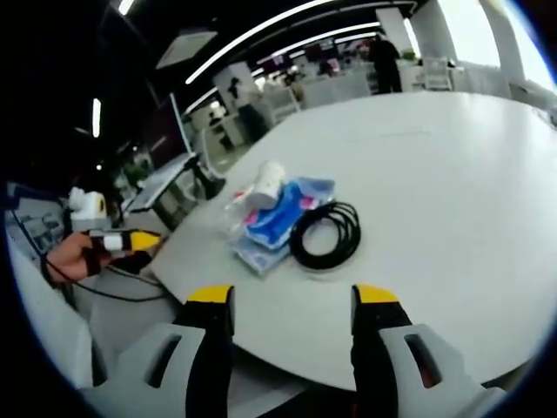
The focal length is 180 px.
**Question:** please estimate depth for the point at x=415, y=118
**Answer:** 46.2 centimeters

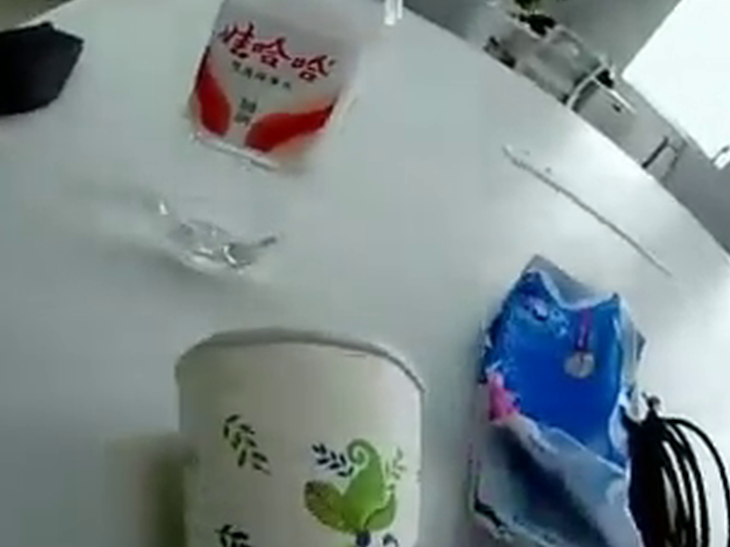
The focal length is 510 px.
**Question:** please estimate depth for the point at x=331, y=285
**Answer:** 23.4 centimeters

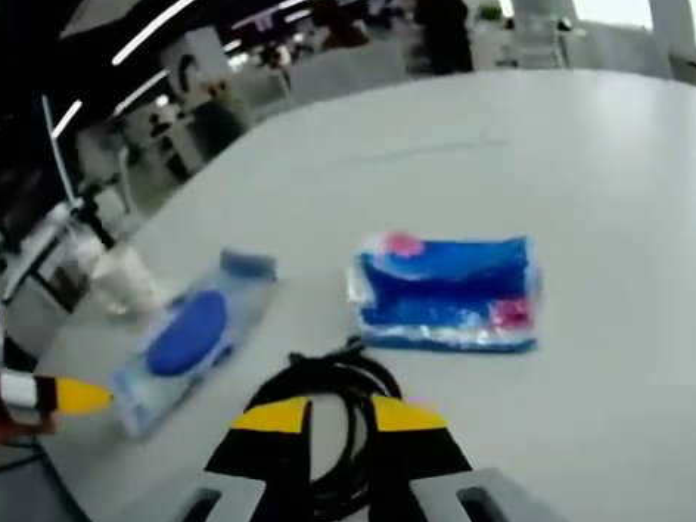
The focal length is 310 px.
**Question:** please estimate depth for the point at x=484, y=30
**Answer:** 240.7 centimeters

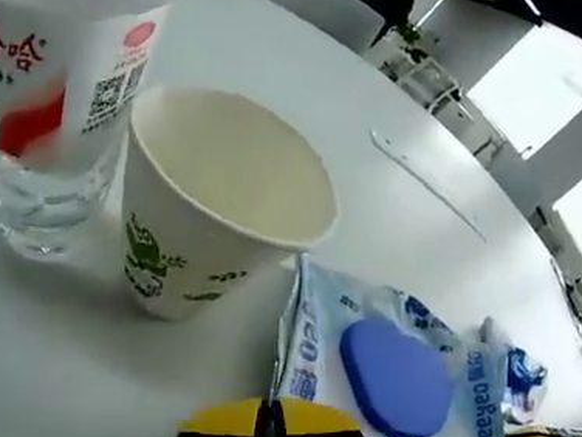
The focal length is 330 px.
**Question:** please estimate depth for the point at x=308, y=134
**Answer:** 32.5 centimeters

